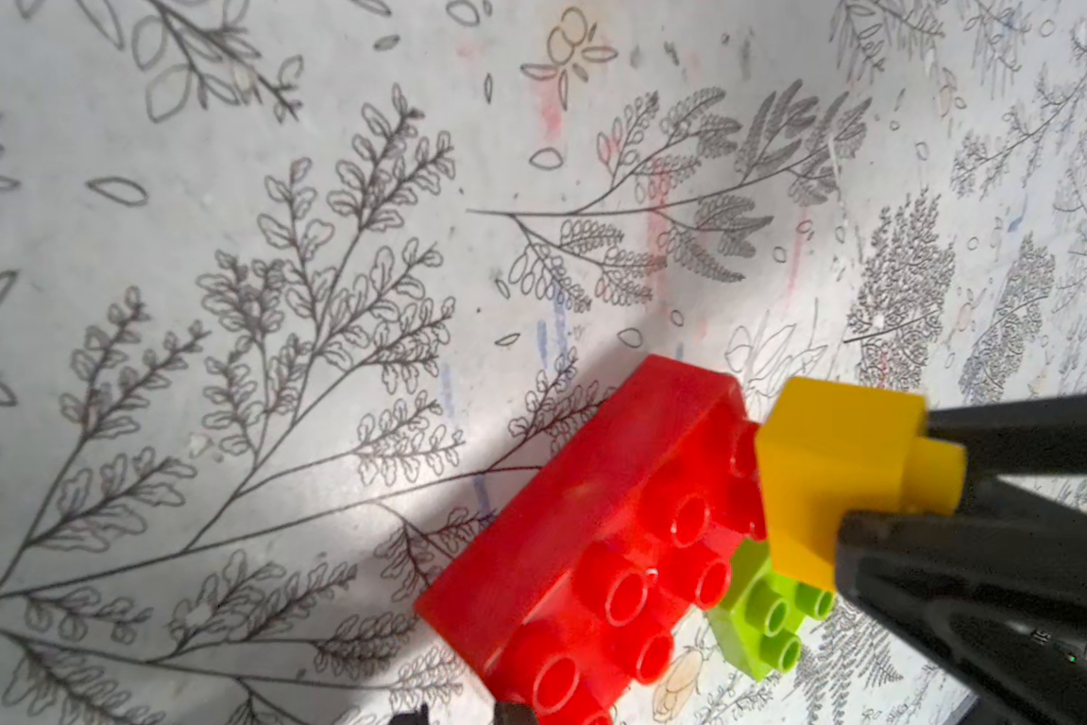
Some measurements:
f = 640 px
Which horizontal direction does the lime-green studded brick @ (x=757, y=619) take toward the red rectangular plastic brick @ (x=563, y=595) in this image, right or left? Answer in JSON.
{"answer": "left"}
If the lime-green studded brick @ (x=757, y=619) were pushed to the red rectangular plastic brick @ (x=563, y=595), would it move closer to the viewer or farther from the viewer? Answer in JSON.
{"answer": "closer"}
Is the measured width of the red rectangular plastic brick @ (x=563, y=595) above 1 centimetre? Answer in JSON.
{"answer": true}
